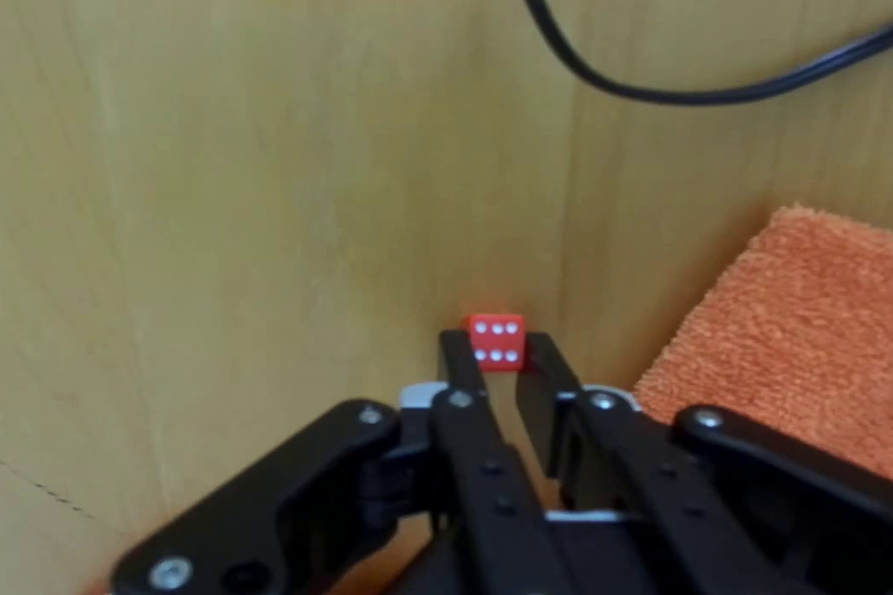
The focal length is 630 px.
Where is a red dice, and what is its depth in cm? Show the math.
Pixel: (497, 342)
Edges: (494, 314), (494, 372)
Size in pixels = 372 − 314 = 58 px
True size ≈ 1.6 cm
Depth = focal length × true size / size in pixels = 630 × 1.6 / 58 = 17.4 cm
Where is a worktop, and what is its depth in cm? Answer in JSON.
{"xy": [255, 214], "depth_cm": 17.2}
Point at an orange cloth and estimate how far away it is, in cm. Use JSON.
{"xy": [811, 342], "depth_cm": 15.3}
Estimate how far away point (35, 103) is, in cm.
16.4
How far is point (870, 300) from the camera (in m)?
0.15
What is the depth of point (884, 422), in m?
0.15
